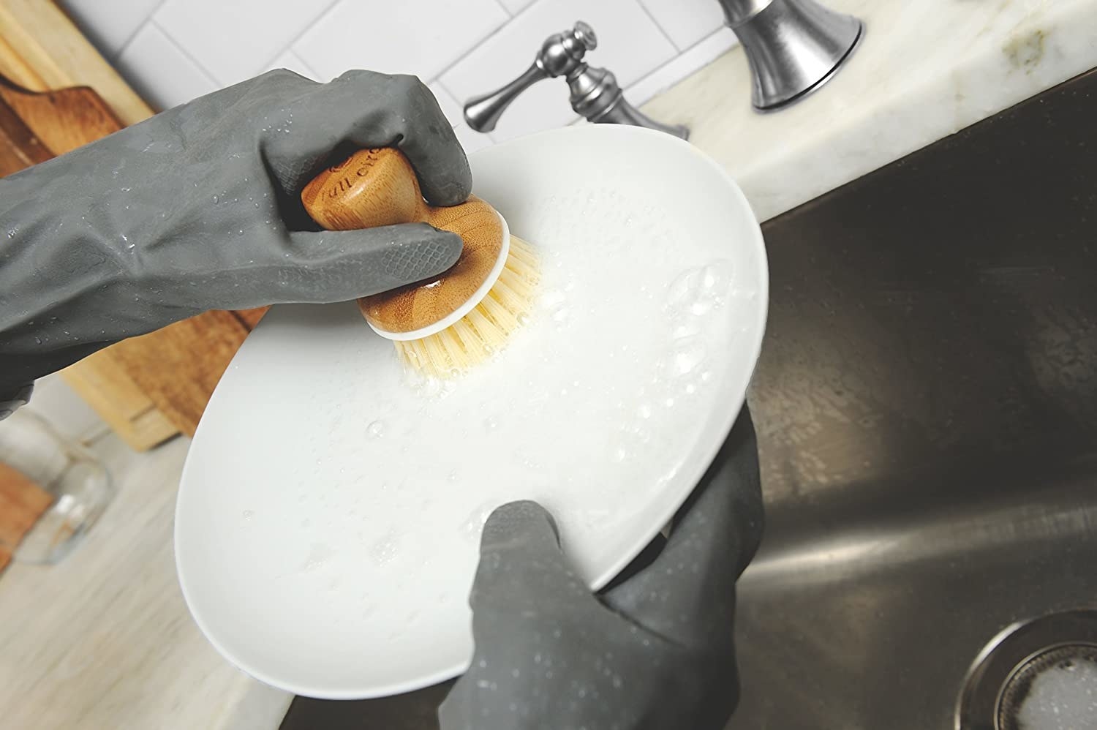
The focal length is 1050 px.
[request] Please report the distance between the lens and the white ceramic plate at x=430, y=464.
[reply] 38.9 cm
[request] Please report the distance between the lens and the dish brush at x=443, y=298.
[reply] 38.9 cm
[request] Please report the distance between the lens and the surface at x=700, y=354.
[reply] 34.3 cm
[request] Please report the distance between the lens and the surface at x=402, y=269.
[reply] 36.2 cm
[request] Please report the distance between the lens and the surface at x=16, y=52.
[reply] 55.0 cm
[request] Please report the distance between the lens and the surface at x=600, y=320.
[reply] 38.8 cm
